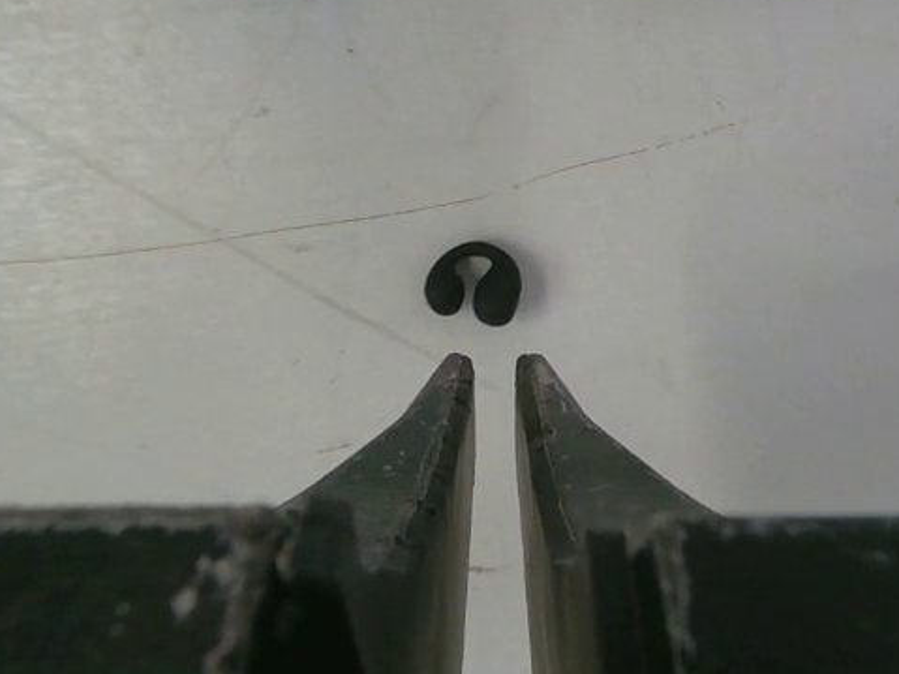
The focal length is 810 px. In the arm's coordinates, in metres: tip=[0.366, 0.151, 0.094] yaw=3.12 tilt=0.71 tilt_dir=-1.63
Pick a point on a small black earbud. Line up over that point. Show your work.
Small black earbud: pixel (496, 295)
Where the gripper would land: (485, 290)
Offset right in the image ≈ 0.003 m
Offset up in the image ≈ -0.001 m
Image right, in the arm's axes = (cos(yaw), sin(yaw)) = (cos(3.12), sin(3.12)) = (-1.000, 0.022)
Image up, in the arm's axes = (-sin(yaw), cos(yaw)) = (-0.022, -1.000)
Move = offset right × image right + offset up × image up = 0.003 × (-1.000, 0.022) + (-0.001) × (-0.022, -1.000) = (-0.003, 0.001) m
New position = tip + move = (0.366, 0.151) + (-0.003, 0.001) = (0.363, 0.152) m
Length of the move = √((-0.003)² + 0.001²) = 0.003 m
Lined up before moving (within 0.02 m)? 0.003 < 0.02, so yes
